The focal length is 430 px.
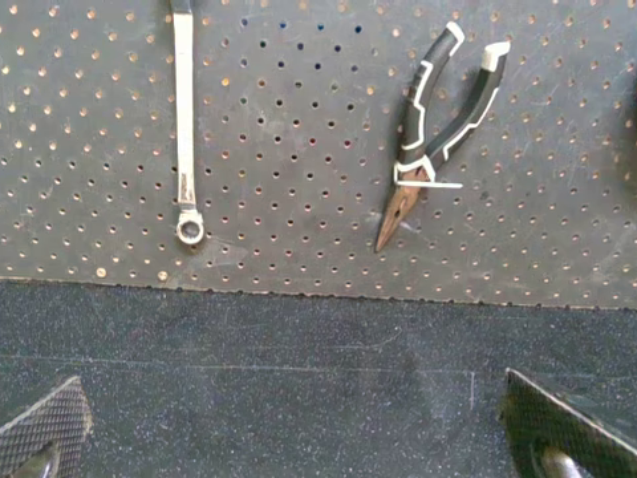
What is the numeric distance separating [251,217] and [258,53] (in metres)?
0.12

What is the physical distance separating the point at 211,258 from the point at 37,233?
0.14 meters

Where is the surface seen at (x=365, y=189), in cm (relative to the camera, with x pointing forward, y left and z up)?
(34.0, -3.6, 3.9)

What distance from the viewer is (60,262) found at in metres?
0.34

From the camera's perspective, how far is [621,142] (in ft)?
1.12

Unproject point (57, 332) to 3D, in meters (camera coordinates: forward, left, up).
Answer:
(0.302, 0.193, -0.069)

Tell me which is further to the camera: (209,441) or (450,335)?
(450,335)

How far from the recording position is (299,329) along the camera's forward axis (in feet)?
1.10

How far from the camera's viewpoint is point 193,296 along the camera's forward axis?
1.162 ft

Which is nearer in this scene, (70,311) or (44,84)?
(44,84)

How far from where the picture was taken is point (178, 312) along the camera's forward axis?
0.34 meters

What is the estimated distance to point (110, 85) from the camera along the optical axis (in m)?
0.29

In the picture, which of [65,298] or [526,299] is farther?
[526,299]

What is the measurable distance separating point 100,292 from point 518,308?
35.9 cm

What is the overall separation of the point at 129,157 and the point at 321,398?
0.733 feet

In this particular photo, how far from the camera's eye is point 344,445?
0.26m

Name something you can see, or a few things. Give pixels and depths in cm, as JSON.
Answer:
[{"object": "wrench", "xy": [185, 120], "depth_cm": 30.4}]

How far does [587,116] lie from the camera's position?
1.086ft
